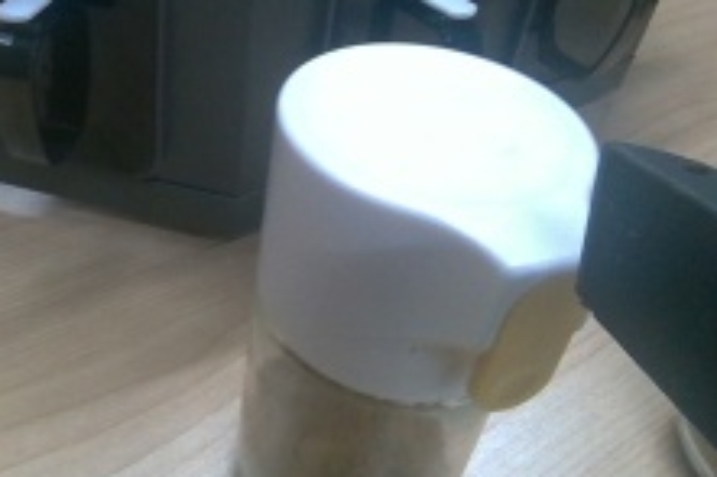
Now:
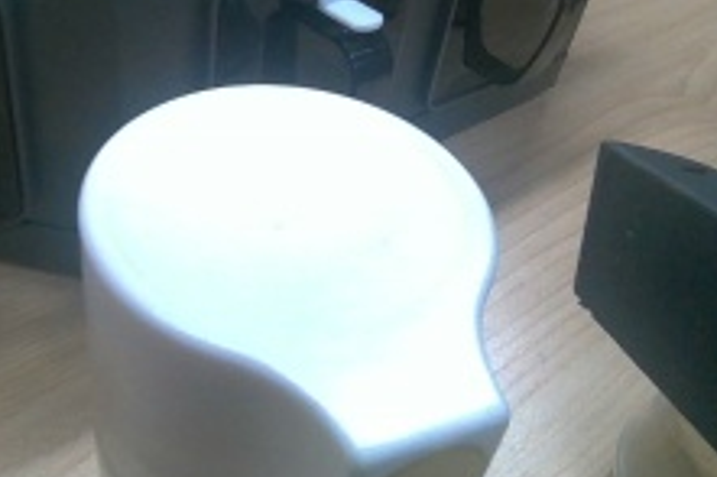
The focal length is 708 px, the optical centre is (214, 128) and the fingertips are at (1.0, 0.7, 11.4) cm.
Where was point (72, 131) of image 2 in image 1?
[205, 98]
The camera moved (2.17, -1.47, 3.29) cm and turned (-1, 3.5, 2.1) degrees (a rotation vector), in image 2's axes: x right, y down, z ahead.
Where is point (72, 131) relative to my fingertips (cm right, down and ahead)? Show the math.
Match in image 1: (205, 98)
Lens distortion: small
Corrected for the turn = (205, 98) rotated by (1, -3.5, -2.1) degrees = (160, 87)
Disparity in x = 160 - 72 = 88 px
Pixels from centre = 160 - 214 = -54 px
Depth = (focal length * move right - pixels from centre * move ahead) / disparity = (708 * 2.17 - (-54) * 3.29) / 88 = (1536.36 - (-177.66)) / 88 = 1714.02 / 88 = 19.5 cm
Right of the camera = (x - centre x) * depth / focal length = (72 - 214) * 19.5 / 708 = -3.9 cm
Down from the camera = (y - centre y) * depth / focal length = (131 - 128) * 19.5 / 708 = 0.1 cm
Offset = (right, down, depth) - fingertips = (-3.9, 0.1, 19.5) - (1.0, 0.7, 11.4) = (-4.9, -0.6, 8.1) cm
Is that point where the fingertips would close? no
